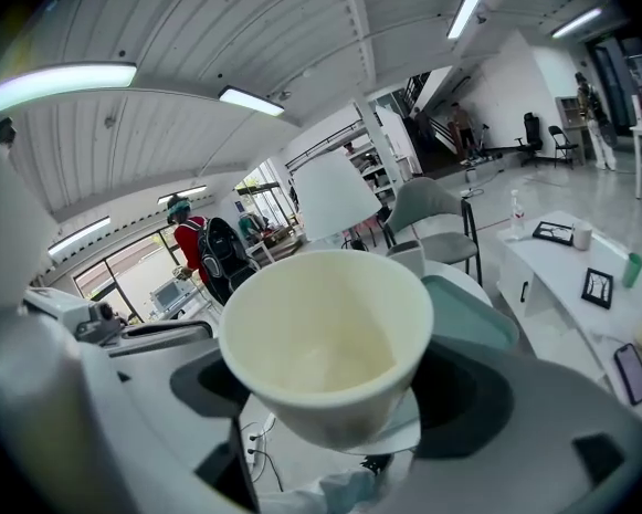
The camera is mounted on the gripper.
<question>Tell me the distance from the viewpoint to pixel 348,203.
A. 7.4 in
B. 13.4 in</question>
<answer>B. 13.4 in</answer>
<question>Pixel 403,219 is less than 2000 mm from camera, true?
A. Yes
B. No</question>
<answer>A. Yes</answer>
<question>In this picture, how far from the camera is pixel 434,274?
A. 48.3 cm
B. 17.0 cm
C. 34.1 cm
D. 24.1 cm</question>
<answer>C. 34.1 cm</answer>
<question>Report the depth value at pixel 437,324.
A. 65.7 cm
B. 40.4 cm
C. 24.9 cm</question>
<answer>C. 24.9 cm</answer>
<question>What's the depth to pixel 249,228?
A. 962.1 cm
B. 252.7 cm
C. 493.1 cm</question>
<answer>C. 493.1 cm</answer>
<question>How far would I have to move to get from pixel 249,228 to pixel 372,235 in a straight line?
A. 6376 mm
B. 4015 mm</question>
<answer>B. 4015 mm</answer>
